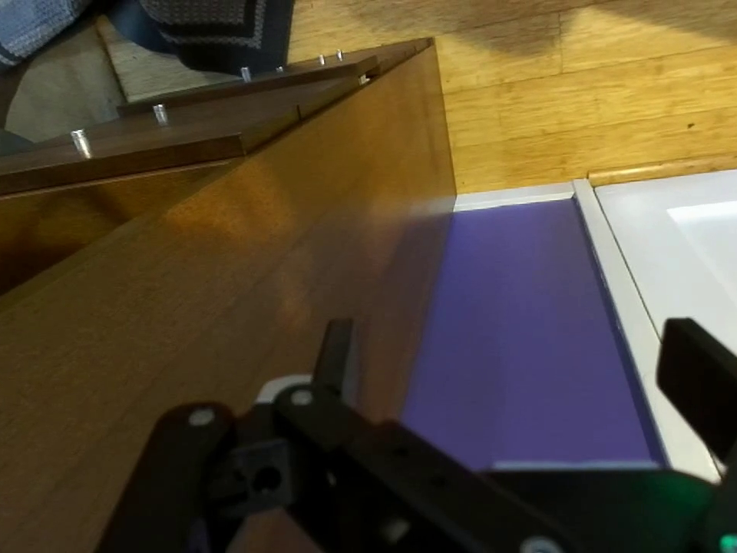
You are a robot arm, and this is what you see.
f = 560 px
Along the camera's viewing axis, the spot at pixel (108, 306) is 245 mm out.
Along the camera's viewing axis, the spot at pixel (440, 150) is 1227 mm out.
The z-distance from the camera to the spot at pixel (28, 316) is 209 mm.
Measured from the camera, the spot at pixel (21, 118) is 1526 mm away.
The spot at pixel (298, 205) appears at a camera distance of 444 mm.
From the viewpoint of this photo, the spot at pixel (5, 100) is 1512 mm away.
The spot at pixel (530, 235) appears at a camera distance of 1190 mm.
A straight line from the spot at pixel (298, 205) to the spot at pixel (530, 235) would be 848 mm long.
